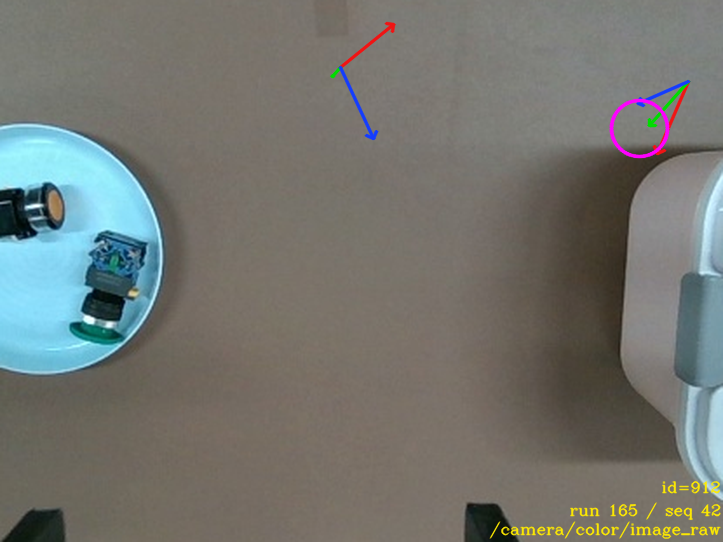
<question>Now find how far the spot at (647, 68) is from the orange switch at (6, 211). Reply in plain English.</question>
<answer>From the orange switch at (6, 211) to the spot at (647, 68) it is 477 millimeters.</answer>
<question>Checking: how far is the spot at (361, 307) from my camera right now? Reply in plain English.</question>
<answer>Relative to the camera, the spot at (361, 307) sits at a depth of 523 millimeters.</answer>
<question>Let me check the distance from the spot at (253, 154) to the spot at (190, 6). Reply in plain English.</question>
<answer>Measured in 3D, the distance from the spot at (253, 154) to the spot at (190, 6) is 113 millimeters.</answer>
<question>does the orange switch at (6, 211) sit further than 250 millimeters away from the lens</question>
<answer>Yes.</answer>
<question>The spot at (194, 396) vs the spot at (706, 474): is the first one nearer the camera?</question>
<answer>No.</answer>
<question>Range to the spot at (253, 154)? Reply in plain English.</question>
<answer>Along the camera's viewing axis, the spot at (253, 154) is 493 millimeters out.</answer>
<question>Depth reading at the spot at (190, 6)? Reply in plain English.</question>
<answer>Seen from the camera, the spot at (190, 6) lies at a depth of 469 millimeters.</answer>
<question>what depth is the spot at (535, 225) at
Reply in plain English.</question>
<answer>Seen from the camera, the spot at (535, 225) lies at a depth of 526 millimeters.</answer>
